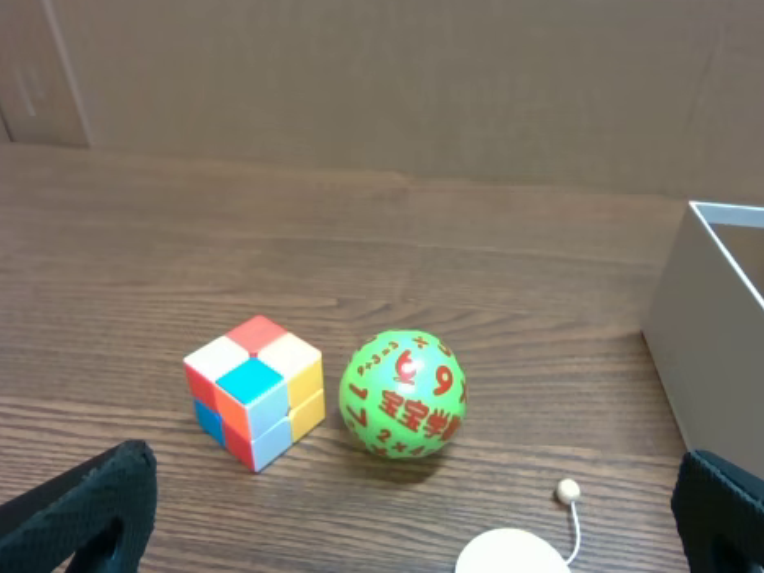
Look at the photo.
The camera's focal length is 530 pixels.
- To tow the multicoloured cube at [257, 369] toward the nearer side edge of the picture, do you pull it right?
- no
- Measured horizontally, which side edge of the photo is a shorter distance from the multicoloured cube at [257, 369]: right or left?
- left
